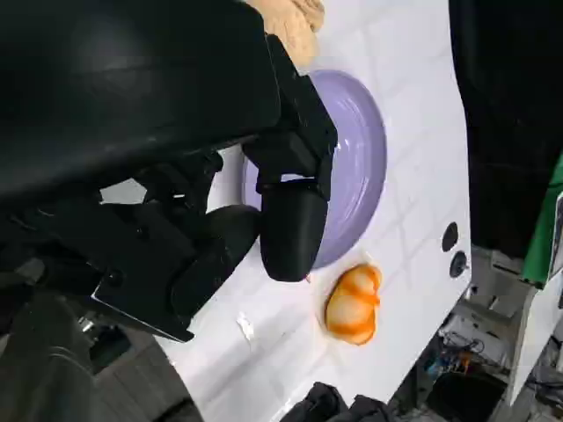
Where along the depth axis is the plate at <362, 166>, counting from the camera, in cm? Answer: 39.5 cm
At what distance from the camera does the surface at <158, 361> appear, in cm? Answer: 102.3 cm
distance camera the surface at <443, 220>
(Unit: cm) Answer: 59.6 cm
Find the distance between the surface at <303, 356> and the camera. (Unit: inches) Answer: 16.8 in
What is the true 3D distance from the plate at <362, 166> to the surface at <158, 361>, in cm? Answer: 92.7 cm
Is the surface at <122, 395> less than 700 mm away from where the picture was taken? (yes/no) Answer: no
